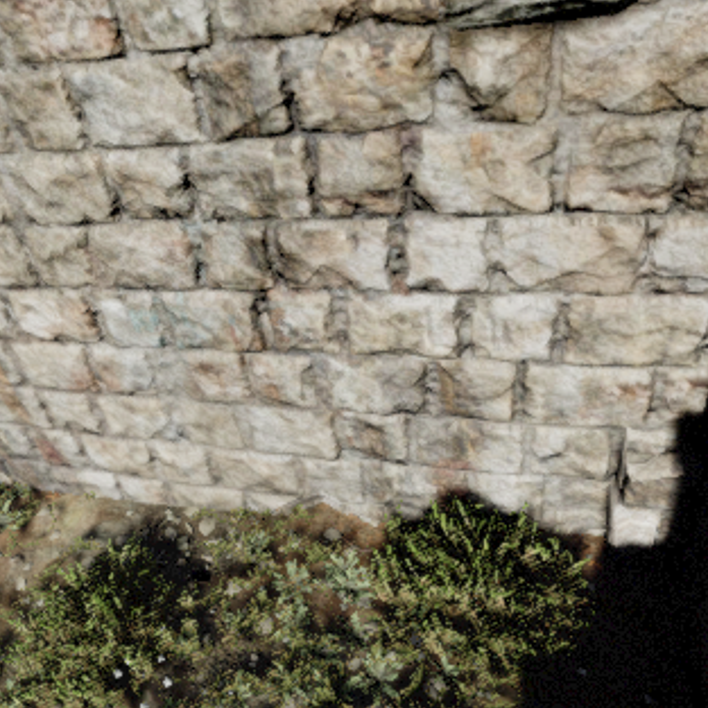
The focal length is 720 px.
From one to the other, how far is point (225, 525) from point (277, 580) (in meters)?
0.70

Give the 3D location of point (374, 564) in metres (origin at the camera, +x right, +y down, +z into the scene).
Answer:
(0.08, 1.35, 4.92)

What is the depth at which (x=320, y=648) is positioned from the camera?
4.77m

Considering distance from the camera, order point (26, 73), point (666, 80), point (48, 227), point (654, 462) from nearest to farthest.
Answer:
point (666, 80) → point (26, 73) → point (48, 227) → point (654, 462)

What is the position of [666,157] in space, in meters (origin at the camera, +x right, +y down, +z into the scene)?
(1.29, -0.86, 3.37)

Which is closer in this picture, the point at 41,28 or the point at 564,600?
the point at 41,28

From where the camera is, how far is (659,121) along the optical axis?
3.27m

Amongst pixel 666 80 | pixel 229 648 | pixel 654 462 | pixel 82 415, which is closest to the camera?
pixel 666 80

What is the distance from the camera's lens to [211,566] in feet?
17.3

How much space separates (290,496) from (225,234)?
230 cm

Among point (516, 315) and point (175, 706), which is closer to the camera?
point (516, 315)

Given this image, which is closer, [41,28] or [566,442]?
[41,28]

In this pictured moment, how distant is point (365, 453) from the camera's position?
4.99 m

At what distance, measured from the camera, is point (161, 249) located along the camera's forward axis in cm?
406

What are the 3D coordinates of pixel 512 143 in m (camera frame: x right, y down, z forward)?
(0.68, -0.95, 3.40)

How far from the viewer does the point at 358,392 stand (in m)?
4.61

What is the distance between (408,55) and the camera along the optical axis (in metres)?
3.17

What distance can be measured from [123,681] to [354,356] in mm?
2675

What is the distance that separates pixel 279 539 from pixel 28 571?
6.74 feet

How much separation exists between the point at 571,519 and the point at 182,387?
267cm

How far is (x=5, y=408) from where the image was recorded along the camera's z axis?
5377 millimetres

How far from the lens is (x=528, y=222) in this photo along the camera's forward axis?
144 inches

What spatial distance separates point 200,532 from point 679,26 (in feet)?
14.5
